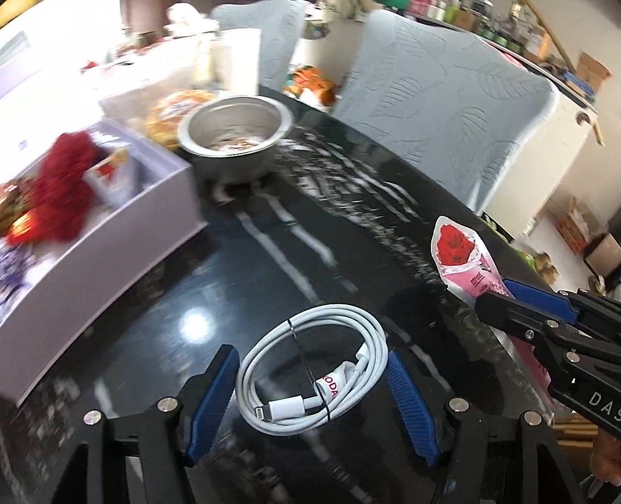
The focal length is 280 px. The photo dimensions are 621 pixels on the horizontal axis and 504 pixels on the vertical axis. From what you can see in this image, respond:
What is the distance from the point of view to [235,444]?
115mm

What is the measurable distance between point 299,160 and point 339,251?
12.7cm

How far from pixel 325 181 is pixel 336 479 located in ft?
0.790

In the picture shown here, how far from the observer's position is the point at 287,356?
151 millimetres

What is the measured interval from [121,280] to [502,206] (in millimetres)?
1679

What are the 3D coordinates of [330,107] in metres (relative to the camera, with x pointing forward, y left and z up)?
(1.774, -0.141, 1.041)

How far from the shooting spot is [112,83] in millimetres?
229

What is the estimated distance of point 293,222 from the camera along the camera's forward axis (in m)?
0.218

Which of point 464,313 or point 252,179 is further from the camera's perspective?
point 252,179

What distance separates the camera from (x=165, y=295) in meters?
0.166

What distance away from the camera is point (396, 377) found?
0.099 meters

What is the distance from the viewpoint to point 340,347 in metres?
0.157

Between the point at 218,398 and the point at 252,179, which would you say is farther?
the point at 252,179

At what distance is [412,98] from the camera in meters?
0.470

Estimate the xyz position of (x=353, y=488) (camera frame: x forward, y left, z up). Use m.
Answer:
(0.104, -0.023, -0.123)

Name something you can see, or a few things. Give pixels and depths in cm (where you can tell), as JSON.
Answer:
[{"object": "coiled white charging cable", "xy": [312, 373]}, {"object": "round steel bowl", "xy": [236, 136], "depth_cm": 26.7}, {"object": "glossy table", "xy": [195, 329], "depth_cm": 15.4}, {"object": "white open cardboard box", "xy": [101, 253], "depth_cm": 13.5}]

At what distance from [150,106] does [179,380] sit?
1.000 ft

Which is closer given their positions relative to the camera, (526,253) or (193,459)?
(193,459)
